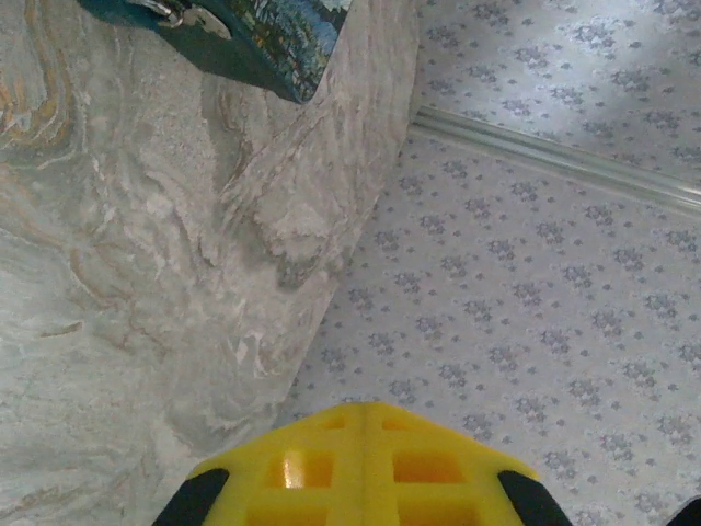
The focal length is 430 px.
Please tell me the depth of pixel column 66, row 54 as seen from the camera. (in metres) Roughly 0.196 m
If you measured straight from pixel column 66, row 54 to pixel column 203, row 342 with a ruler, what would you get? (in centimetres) Roughly 27.3 cm
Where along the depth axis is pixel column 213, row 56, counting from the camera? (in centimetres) Roughly 22.8 cm
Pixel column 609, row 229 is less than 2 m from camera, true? Yes
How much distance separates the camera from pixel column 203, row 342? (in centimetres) Roughly 40.8 cm
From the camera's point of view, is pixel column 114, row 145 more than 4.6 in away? Yes
